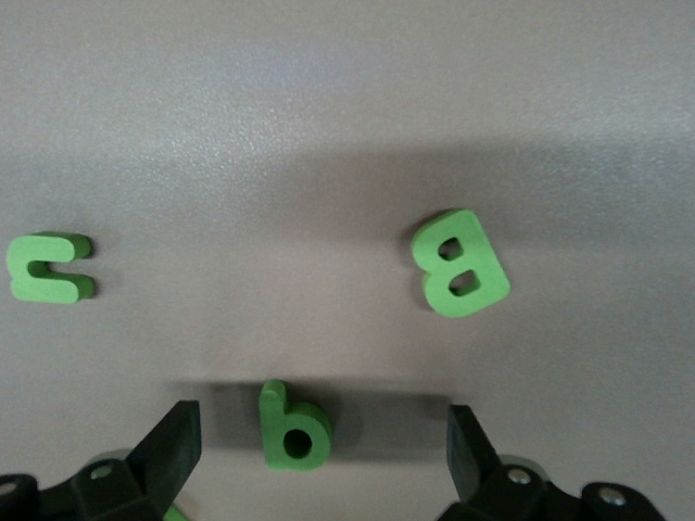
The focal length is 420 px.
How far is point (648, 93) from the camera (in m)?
0.124
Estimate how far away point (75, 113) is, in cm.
13.5
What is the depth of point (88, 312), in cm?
15.0
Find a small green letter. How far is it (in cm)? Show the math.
Pixel: (295, 429)
Edges: (262, 427), (329, 421)
Size in pixels = √((329 - 262)² + (427 - 421)²) = 67 px
Physical size ≈ 2.4 cm
Depth = focal length · physical size / size in pixels = 420 · 2.4 / 67 = 15.0 cm
